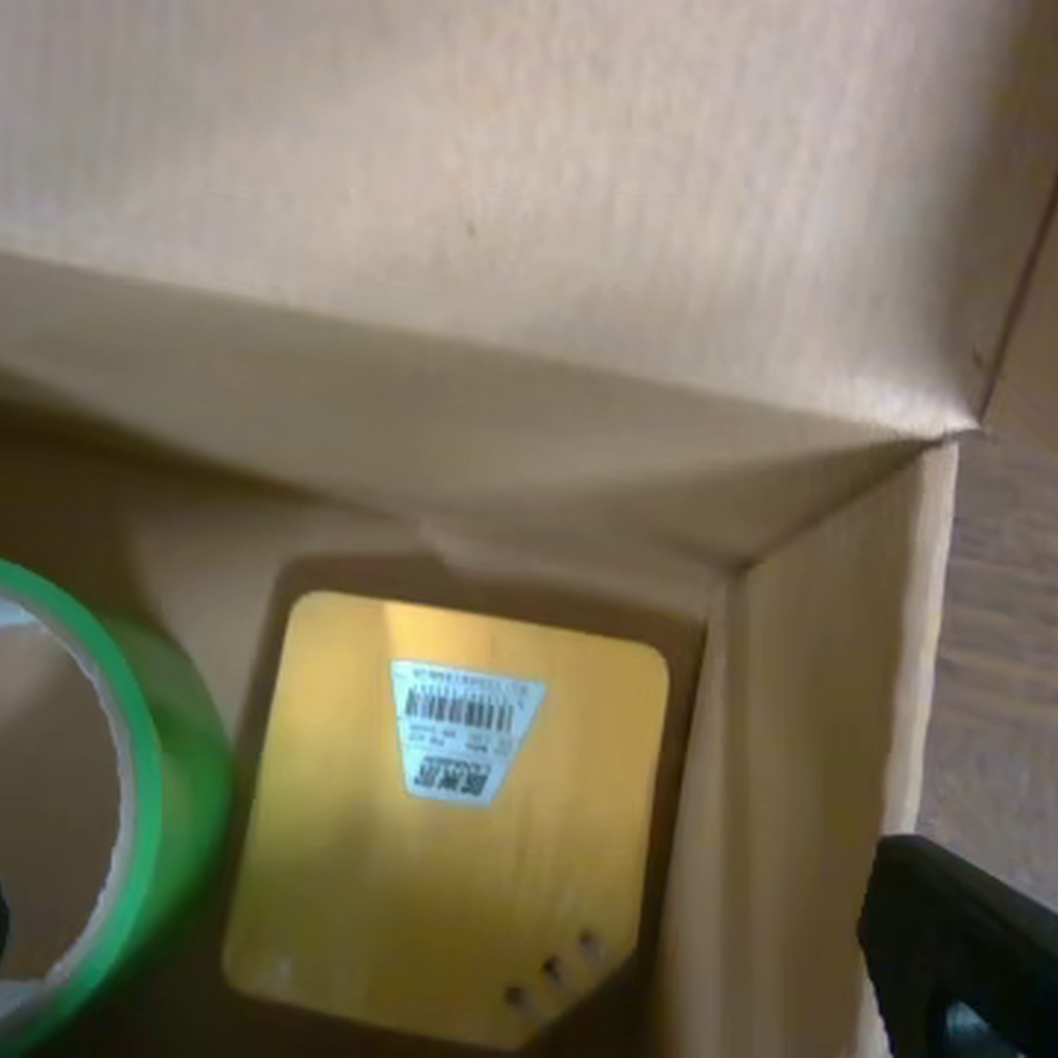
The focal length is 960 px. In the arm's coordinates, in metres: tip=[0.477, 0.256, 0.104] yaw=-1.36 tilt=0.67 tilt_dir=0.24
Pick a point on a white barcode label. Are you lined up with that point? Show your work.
White barcode label: pixel (465, 709)
Spot straight below the gripper: (449, 819)
Error right in the image ≈ 0.002 m
Error up in the image ≈ 0.021 m
Image right, in the arm's axes = (cos(yaw), sin(yaw)) = (cos(-1.36), sin(-1.36)) = (0.209, -0.978)
Image up, in the arm's axes = (-sin(yaw), cos(yaw)) = (0.978, 0.209)
Move = error right × image right + error up × image up = 0.002 × (0.209, -0.978) + 0.021 × (0.978, 0.209) = (0.021, 0.002) m
Target = tip + move = (0.477, 0.256) + (0.021, 0.002) = (0.498, 0.258) m
Length of the move = √(0.021² + 0.002²) = 0.021 m
Lined up (within 0.02 m)? 0.021 ≥ 0.02, so no
